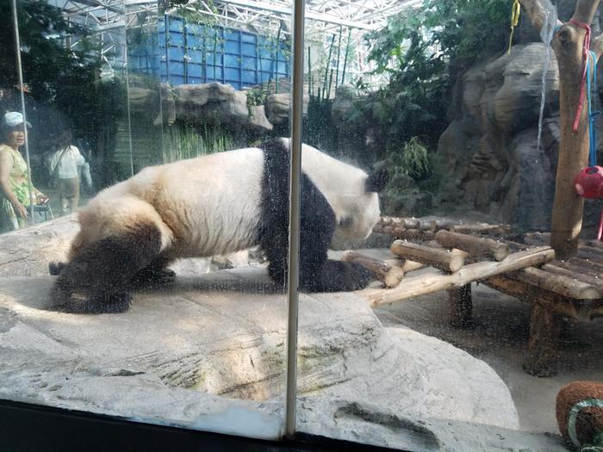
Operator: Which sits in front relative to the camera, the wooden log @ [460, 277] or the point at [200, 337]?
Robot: wooden log @ [460, 277]
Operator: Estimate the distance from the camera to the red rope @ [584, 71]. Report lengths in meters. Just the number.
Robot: 2.85
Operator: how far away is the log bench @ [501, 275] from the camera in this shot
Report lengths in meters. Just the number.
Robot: 3.04
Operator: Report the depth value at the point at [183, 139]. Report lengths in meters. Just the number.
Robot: 3.87
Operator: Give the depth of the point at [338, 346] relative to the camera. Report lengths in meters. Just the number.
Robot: 3.72
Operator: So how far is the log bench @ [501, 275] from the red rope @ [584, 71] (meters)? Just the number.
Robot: 1.00
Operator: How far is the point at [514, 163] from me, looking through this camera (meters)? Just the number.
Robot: 2.94
